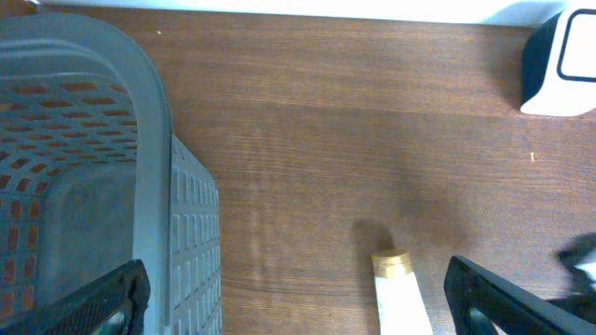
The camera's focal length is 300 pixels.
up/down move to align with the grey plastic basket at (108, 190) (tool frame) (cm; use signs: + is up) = -15
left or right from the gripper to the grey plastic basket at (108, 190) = left
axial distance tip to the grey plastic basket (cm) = 30
